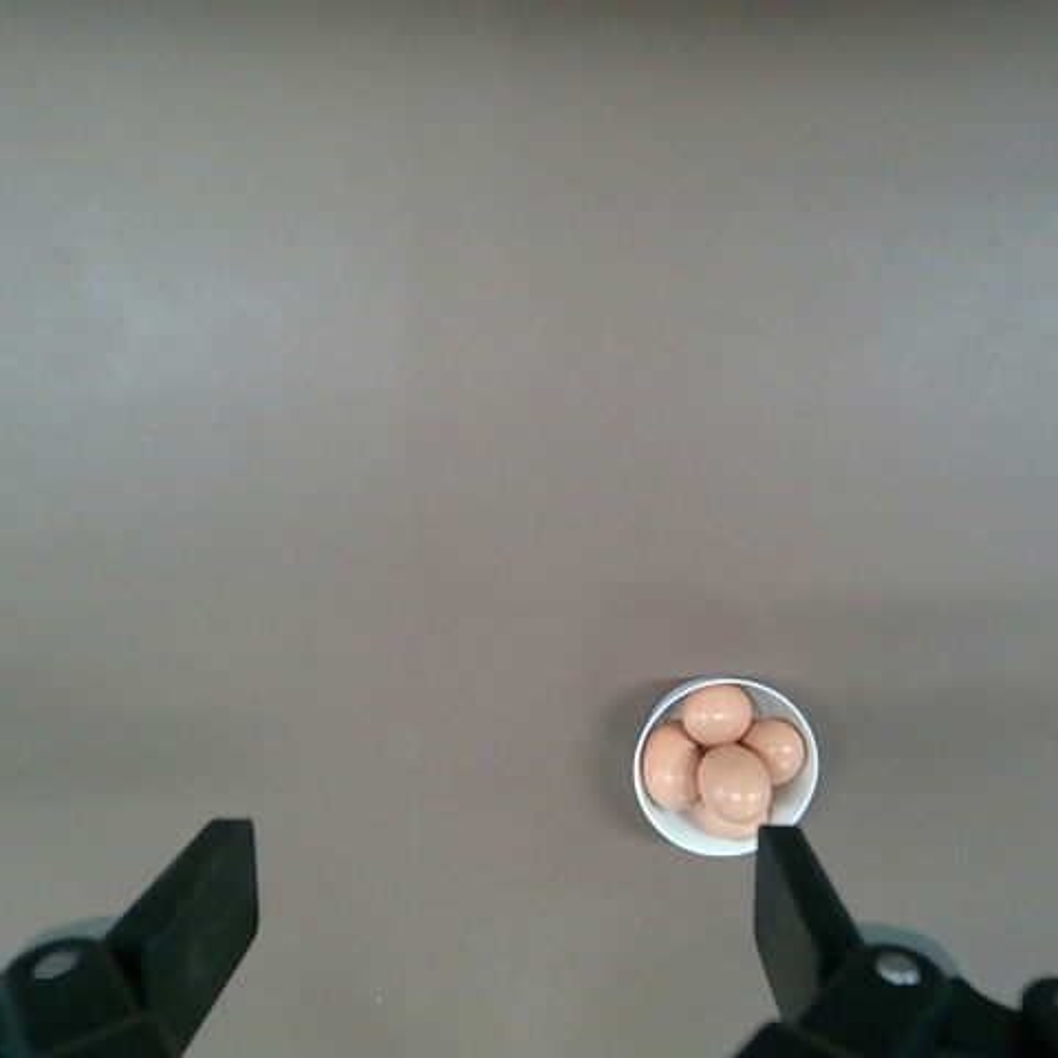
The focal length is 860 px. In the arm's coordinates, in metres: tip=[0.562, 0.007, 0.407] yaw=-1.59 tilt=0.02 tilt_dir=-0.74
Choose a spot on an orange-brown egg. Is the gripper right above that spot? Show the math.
Orange-brown egg: at (668, 754)
Where the gripper would land: (539, 560)
Offset right in the picture ≈ 0.081 m
Offset up in the picture ≈ -0.121 m
Picture right, in the arm's axes = (cos(yaw), sin(yaw)) = (cos(-1.59), sin(-1.59)) = (-0.019, -1.000)
Picture up, in the arm's axes = (-sin(yaw), cos(yaw)) = (1.000, -0.019)
Move = offset right × picture right + offset up × picture up = 0.081 × (-0.019, -1.000) + (-0.121) × (1.000, -0.019) = (-0.123, -0.079) m
Goal = tip + move = (0.562, 0.007) + (-0.123, -0.079) = (0.439, -0.072) m
Distance to move = √((-0.123)² + (-0.079)²) = 0.146 m
Lined up (within 0.02 m)? 0.146 ≥ 0.02, so no
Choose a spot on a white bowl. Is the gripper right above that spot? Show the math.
White bowl: at (792, 799)
Where the gripper would land: (539, 560)
Offset right in the picture ≈ 0.161 m
Offset up in the picture ≈ -0.153 m
Picture right, in the arm's axes = (cos(yaw), sin(yaw)) = (cos(-1.59), sin(-1.59)) = (-0.019, -1.000)
Picture up, in the arm's axes = (-sin(yaw), cos(yaw)) = (1.000, -0.019)
Move = offset right × picture right + offset up × picture up = 0.161 × (-0.019, -1.000) + (-0.153) × (1.000, -0.019) = (-0.156, -0.158) m
Goal = tip + move = (0.562, 0.007) + (-0.156, -0.158) = (0.406, -0.151) m
Distance to move = √((-0.156)² + (-0.158)²) = 0.222 m
Lined up (within 0.02 m)? 0.222 ≥ 0.02, so no
